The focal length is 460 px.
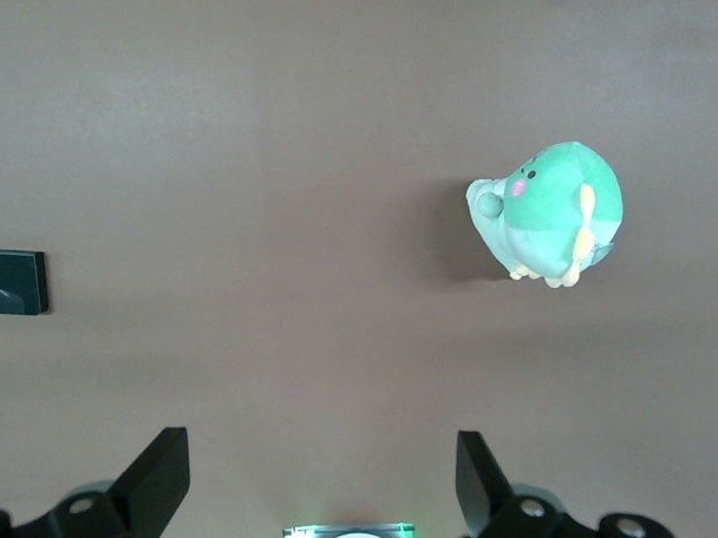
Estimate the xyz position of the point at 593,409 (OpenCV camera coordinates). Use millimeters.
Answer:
(330, 199, 637)

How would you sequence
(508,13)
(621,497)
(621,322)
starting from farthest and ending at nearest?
(621,497), (621,322), (508,13)

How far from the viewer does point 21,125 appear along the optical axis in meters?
0.556

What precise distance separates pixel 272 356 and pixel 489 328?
0.971 feet

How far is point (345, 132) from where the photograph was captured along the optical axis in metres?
0.558

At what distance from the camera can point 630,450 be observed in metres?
0.650

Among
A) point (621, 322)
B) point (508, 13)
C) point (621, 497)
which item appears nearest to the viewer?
point (508, 13)

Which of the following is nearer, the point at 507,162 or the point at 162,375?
the point at 507,162

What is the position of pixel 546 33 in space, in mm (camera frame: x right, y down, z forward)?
(219, -276, 535)

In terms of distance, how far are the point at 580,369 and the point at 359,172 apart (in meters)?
0.403

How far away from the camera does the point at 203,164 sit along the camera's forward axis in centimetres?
56.6

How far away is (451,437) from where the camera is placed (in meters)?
0.647

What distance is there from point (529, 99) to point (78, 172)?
563 millimetres

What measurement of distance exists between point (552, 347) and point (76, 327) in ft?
2.119

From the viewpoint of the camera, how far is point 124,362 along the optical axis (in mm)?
623

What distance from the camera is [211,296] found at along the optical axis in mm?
602

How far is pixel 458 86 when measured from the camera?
21.55 inches

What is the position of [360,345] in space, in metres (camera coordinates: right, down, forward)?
(0.002, 0.103, 0.617)

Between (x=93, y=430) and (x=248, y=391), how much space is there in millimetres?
235

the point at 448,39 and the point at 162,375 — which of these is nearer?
the point at 448,39

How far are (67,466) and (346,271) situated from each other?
19.84 inches

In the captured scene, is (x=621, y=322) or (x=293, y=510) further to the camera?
(x=293, y=510)

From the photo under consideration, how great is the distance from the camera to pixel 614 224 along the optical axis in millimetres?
406
